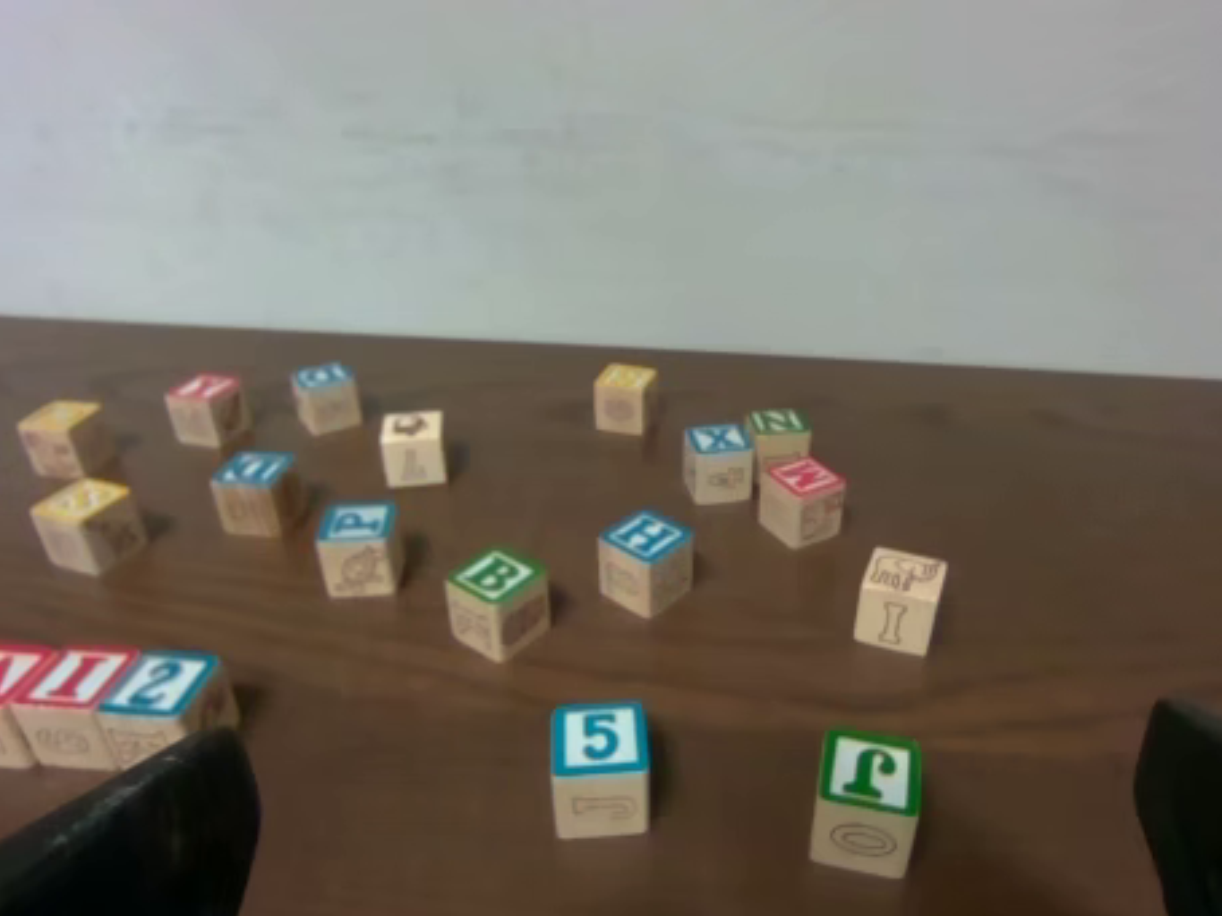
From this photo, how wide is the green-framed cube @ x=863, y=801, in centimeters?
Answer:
approximately 2.9 cm
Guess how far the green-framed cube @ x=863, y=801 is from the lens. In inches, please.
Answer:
approximately 10.1 in
